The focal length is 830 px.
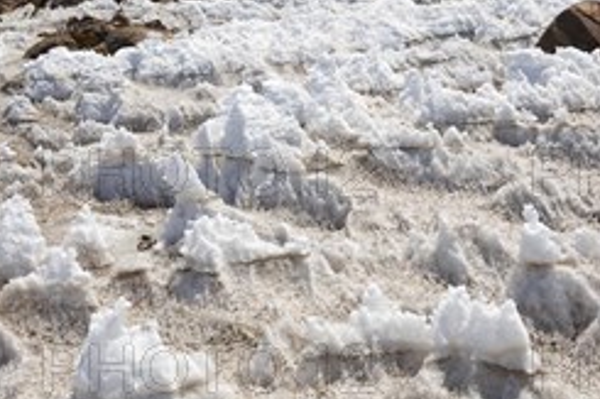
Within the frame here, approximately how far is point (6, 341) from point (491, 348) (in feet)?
9.35

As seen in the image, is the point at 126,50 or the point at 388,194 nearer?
the point at 388,194

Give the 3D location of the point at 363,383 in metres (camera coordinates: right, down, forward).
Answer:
(0.36, 1.03, 4.64)

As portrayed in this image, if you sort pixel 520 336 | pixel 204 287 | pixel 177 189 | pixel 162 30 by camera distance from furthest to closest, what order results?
pixel 162 30 → pixel 177 189 → pixel 204 287 → pixel 520 336

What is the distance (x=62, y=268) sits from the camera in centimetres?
547

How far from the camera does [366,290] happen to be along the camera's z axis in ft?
17.7

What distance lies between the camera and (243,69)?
30.9ft

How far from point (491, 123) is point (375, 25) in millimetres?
3654

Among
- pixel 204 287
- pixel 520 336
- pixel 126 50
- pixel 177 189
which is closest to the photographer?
pixel 520 336

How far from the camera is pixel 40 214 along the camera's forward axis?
685cm

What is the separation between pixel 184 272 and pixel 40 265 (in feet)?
3.31

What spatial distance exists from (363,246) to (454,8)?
20.6ft

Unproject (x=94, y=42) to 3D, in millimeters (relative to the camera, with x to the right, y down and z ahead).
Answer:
(-2669, -2020, 10824)

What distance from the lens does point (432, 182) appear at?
7022mm

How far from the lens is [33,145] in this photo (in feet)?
26.4

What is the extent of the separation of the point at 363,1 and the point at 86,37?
4.70 m

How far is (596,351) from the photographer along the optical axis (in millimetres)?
4894

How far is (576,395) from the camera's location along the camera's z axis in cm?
450

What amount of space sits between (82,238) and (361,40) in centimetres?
559

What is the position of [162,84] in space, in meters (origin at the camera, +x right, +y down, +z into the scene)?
(-1.49, -1.24, 9.04)

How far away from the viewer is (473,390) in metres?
4.50
